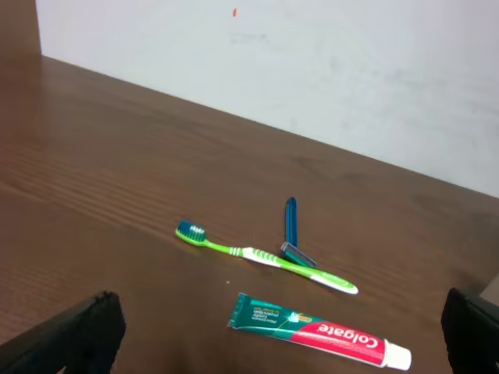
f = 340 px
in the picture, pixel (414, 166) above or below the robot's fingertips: Above
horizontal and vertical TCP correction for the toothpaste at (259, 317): Left 12 mm, then down 138 mm
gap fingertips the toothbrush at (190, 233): 247 mm
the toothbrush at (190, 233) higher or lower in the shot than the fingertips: Higher
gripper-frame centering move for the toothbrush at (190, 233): Left 81 mm, then down 112 mm
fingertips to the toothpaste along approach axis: 125 mm
